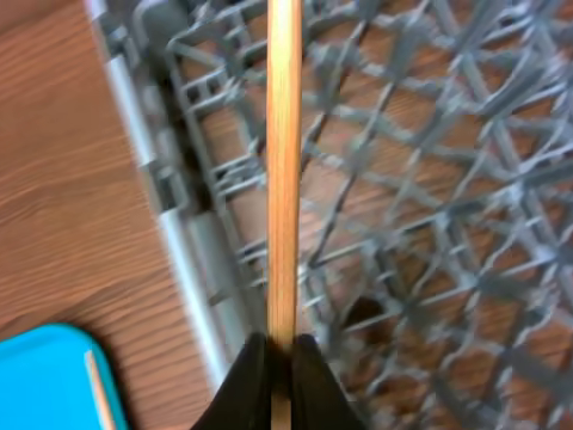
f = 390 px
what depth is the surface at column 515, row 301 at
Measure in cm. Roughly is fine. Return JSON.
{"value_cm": 27}
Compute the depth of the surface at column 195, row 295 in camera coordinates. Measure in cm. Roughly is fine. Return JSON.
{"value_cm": 20}
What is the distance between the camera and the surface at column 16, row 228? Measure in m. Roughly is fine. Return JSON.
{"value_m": 0.33}
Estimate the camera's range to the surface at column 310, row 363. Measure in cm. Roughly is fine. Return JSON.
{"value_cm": 8}
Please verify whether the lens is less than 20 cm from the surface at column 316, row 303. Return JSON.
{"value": false}
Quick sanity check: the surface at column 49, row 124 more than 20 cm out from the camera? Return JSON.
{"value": true}
